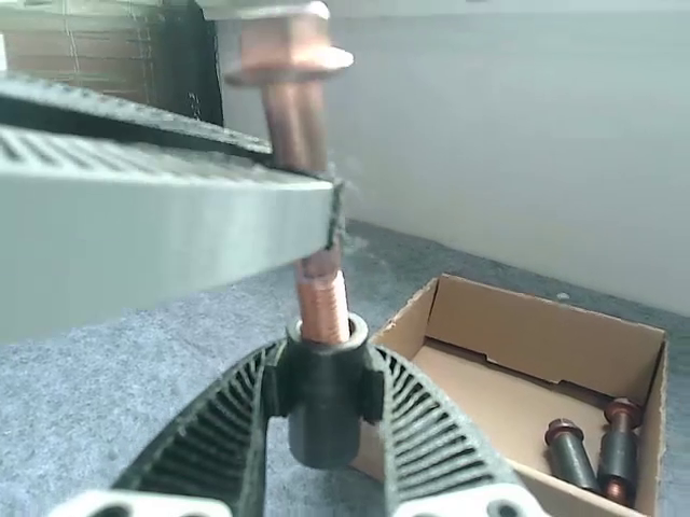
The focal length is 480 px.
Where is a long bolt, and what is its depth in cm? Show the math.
Pixel: (617, 455)
Opposite edges: (601, 450), (636, 453)
Size in the image = √((636 - 601)² + (453 - 450)²) = 35 px
Actual size ≈ 1.8 cm
Depth = focal length × actual size / size in the image = 480 × 1.8 / 35 = 24.7 cm
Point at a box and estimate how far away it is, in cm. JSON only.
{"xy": [525, 361], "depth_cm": 33.7}
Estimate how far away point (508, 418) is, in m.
0.304
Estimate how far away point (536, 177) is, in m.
0.466
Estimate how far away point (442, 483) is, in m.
0.078
